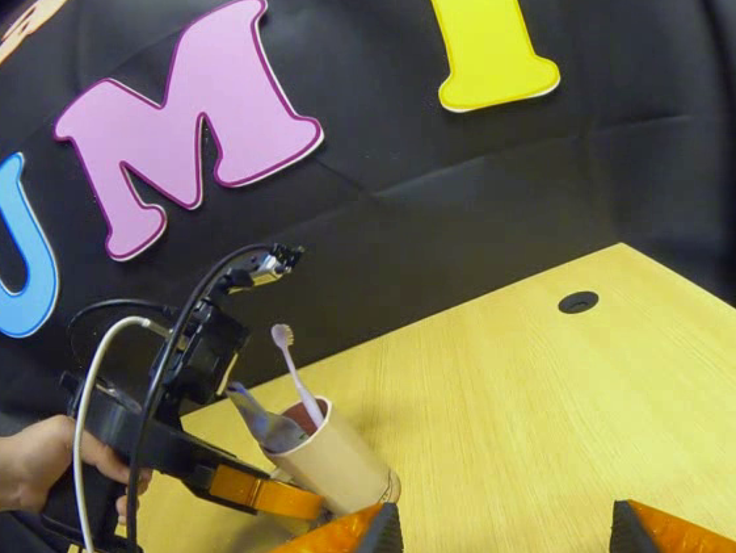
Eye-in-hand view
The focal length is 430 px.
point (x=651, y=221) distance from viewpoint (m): 0.54
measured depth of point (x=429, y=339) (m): 0.58
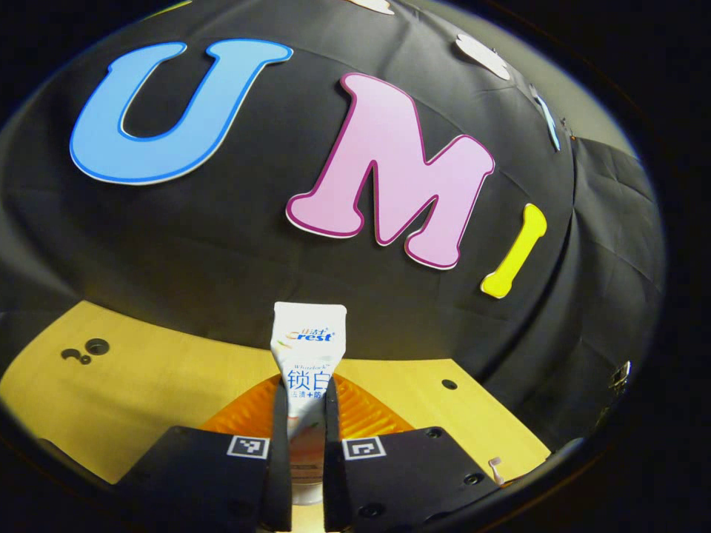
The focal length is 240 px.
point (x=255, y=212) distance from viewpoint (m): 0.29
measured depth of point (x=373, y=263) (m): 0.40
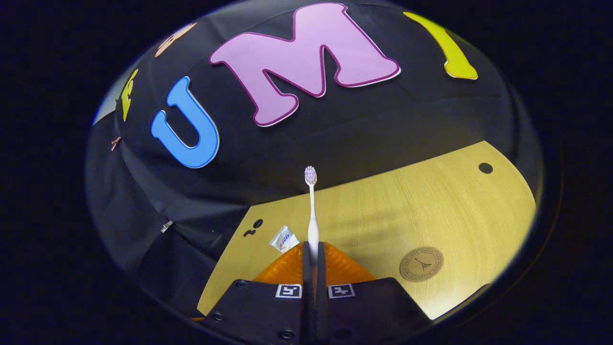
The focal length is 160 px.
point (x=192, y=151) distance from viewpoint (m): 0.40
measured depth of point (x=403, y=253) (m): 0.23
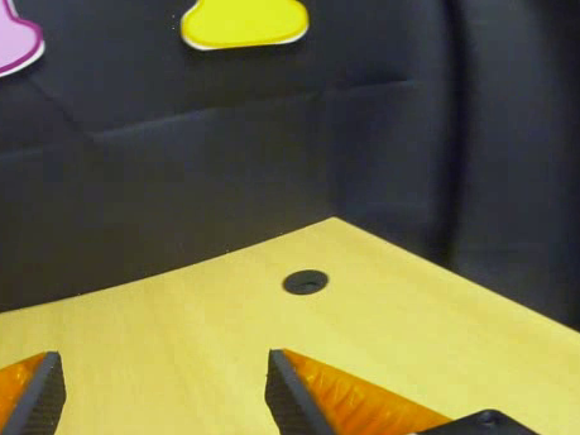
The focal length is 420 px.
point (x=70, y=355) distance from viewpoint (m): 0.35
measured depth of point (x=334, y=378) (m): 0.13
